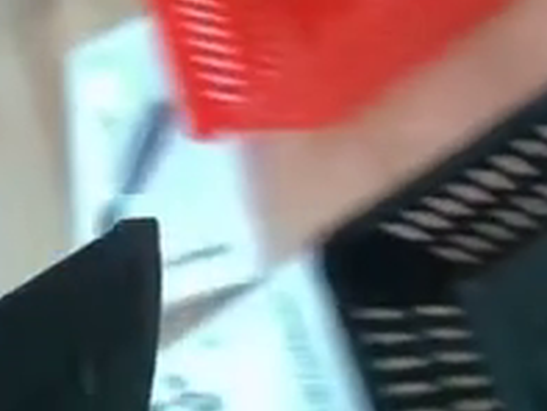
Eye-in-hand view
> From the viewpoint of this shot, is the spot at pixel column 37, row 34 under 300 mm away?
No.
> What's farther from the viewpoint: the spot at pixel column 90, row 390 or the spot at pixel column 334, row 206?
The spot at pixel column 334, row 206.
> Report the depth difference of the spot at pixel column 176, row 70 with respect to the spot at pixel column 68, row 323.
About 203 mm.
> How much extra depth does the spot at pixel column 29, row 84 have over the spot at pixel column 415, row 248?
About 183 mm.
> How much distance lies between the spot at pixel column 37, row 34 and the spot at pixel column 90, row 390, point to point?
About 376 mm.
